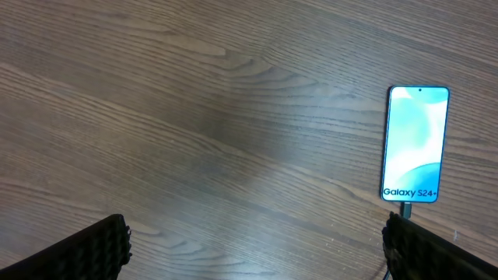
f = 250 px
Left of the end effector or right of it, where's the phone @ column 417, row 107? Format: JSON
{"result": "right"}

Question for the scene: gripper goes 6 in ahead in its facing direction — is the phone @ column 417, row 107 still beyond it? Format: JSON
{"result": true}

